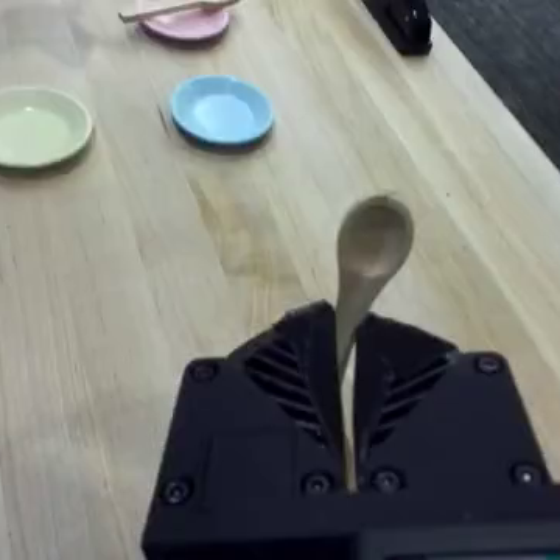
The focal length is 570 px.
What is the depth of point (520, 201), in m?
0.47
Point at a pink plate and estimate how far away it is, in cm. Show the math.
Location: (198, 24)
Edges: (142, 25), (227, 25)
Span in the image = 227 - 142 = 85 px
True span: about 7.1 cm
Distance from the camera = focal length * true span / span in the image = 570 * 7.1 / 85 = 47.6 cm
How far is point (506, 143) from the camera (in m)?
0.51
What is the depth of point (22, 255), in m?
0.34
